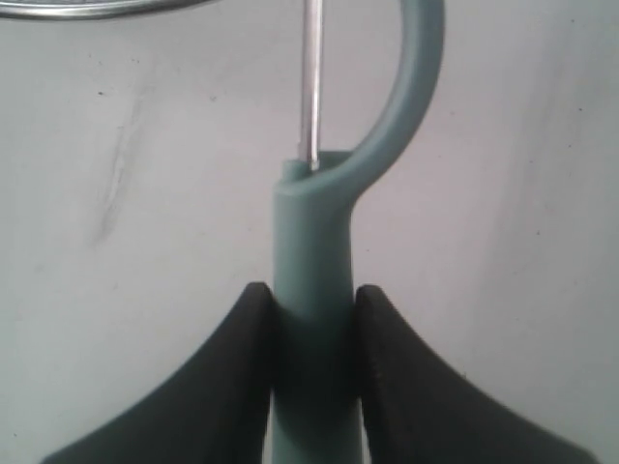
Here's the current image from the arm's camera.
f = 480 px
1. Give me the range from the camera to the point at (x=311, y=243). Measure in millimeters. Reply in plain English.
Estimated at 106 millimeters.
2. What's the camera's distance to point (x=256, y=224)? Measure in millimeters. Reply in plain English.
Looks like 247 millimeters.
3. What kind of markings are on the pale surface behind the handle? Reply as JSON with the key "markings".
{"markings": "small dark specks and a faint grey smudge"}
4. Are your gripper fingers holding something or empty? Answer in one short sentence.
They are holding a grey-green handle.
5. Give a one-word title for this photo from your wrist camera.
Grip
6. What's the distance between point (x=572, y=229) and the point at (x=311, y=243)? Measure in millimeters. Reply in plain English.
I get 184 millimeters.
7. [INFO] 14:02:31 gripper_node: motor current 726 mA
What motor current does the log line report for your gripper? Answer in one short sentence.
The log reports a motor current of 726 mA.
